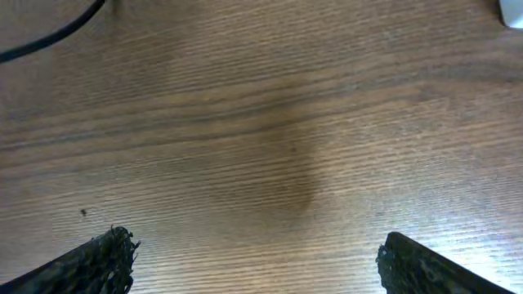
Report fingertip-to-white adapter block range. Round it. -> 6 inches from the fingertips.
